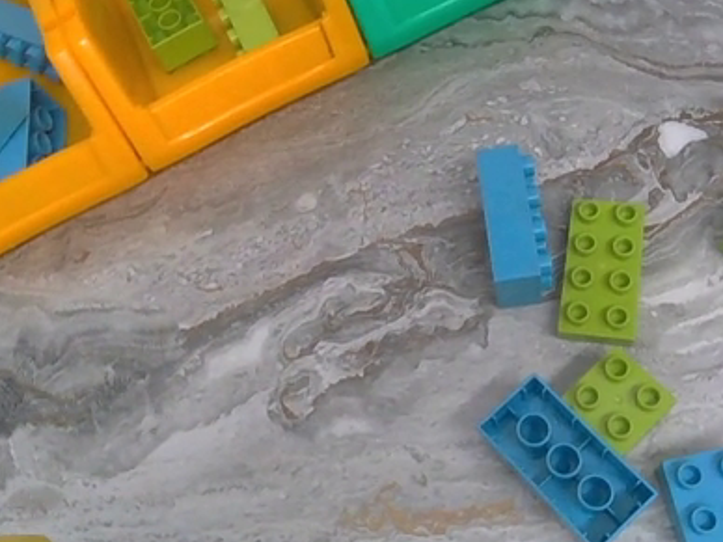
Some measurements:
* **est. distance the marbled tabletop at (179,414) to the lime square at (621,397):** 8 in.
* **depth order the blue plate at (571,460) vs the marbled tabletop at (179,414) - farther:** The marbled tabletop.
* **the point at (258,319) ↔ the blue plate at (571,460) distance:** 6 in.
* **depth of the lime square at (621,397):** 11 in.
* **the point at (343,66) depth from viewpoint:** 14 in.
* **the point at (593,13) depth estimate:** 15 in.
